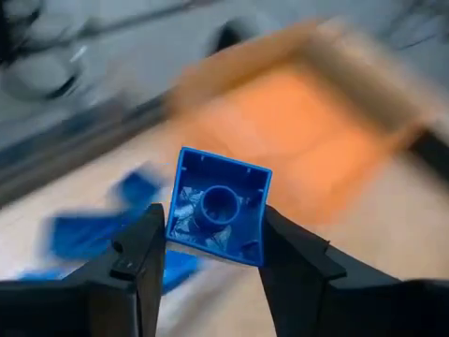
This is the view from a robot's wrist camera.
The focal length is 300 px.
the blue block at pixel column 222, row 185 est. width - 3cm
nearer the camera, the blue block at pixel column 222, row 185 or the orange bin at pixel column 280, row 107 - the blue block
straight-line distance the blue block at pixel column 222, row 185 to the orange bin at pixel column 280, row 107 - 30cm
